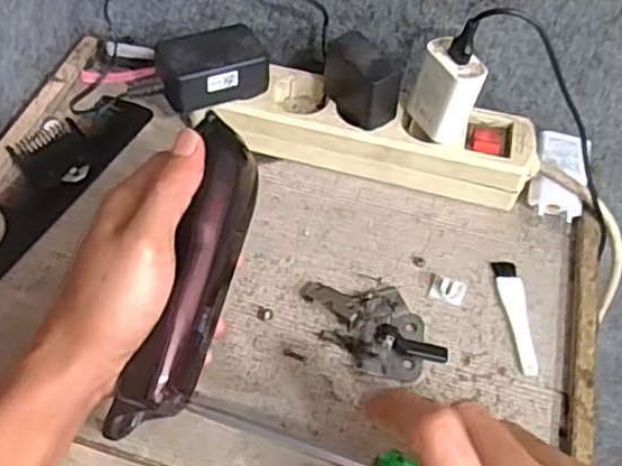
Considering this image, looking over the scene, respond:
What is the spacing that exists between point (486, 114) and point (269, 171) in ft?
0.499

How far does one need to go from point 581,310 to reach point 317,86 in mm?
227

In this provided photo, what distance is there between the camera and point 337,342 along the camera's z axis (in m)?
0.404

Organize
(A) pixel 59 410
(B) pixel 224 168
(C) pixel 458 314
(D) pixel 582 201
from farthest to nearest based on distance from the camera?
(D) pixel 582 201 → (C) pixel 458 314 → (B) pixel 224 168 → (A) pixel 59 410

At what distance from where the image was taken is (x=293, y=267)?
43.7cm

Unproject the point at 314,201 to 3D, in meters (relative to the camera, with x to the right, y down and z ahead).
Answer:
(0.002, -0.021, 0.470)

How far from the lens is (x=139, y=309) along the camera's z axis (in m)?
0.327

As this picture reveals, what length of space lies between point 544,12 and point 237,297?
258 millimetres

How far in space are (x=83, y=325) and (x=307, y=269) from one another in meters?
0.157

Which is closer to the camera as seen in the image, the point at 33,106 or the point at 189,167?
the point at 189,167

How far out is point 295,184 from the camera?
1.566ft

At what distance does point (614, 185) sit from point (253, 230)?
0.276 m

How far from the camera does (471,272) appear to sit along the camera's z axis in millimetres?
444

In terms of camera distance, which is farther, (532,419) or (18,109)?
(18,109)

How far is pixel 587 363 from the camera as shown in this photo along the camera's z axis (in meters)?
0.401

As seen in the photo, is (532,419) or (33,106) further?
(33,106)

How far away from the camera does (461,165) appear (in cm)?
45.5

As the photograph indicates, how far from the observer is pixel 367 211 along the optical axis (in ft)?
1.537

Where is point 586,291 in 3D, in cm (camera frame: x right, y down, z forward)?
(16.8, 3.6, 43.5)

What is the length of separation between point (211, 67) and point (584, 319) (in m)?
0.272

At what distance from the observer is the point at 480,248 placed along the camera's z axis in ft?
1.501

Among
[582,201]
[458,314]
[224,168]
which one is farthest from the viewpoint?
[582,201]

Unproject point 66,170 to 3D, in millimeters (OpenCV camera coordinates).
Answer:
(-161, -41, 456)
